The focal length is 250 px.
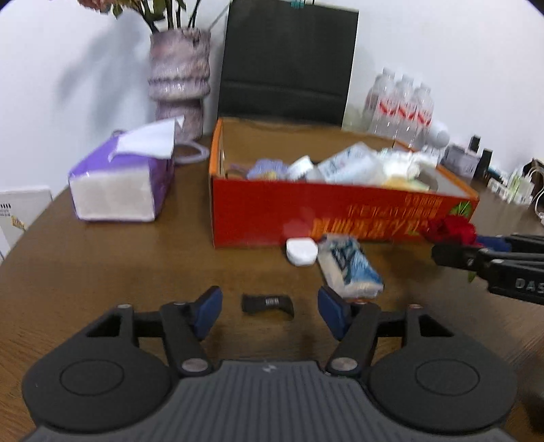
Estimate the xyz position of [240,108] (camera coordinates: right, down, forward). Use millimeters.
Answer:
(-58, -234, 457)

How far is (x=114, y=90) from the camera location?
482 millimetres

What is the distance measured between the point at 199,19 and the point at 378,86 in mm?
462

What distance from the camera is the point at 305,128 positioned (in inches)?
15.57

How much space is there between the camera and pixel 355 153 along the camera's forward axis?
27.8 centimetres

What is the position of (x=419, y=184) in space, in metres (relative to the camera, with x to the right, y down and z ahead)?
(0.208, -0.062, 0.307)

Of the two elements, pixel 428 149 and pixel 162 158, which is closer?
pixel 162 158

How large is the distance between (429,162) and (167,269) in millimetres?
338

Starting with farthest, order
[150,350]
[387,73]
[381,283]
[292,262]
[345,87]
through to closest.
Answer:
[387,73]
[345,87]
[292,262]
[381,283]
[150,350]

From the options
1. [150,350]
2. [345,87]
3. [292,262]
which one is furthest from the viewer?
[345,87]

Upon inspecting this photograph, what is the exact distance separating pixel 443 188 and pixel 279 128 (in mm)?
278

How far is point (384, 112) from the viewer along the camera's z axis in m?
0.534

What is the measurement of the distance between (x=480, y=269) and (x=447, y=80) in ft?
2.377

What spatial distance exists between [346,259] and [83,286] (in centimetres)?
22.9

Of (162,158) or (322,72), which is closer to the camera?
(162,158)

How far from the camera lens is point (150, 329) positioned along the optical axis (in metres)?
0.089

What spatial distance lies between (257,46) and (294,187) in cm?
37.0

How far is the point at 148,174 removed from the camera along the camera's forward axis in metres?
0.221

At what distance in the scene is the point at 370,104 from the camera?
0.552 metres

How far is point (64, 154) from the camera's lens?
0.545 meters

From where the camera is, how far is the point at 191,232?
0.812 feet

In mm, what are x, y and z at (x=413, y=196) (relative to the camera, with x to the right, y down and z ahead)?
(144, -33, 224)

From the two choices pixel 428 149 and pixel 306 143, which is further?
pixel 428 149
